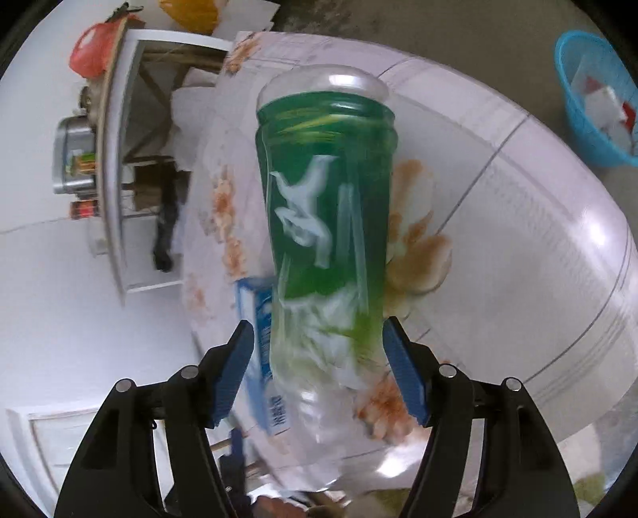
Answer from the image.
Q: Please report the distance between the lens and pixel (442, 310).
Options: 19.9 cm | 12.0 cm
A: 12.0 cm
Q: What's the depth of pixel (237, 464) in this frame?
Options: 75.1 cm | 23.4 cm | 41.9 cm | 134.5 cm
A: 23.4 cm
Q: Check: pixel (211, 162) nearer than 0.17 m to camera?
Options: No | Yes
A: No
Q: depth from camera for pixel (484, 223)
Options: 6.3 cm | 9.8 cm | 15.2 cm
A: 9.8 cm
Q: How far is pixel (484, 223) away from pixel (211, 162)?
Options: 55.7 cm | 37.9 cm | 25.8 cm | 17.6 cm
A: 37.9 cm
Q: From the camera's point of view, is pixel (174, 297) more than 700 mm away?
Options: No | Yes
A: Yes
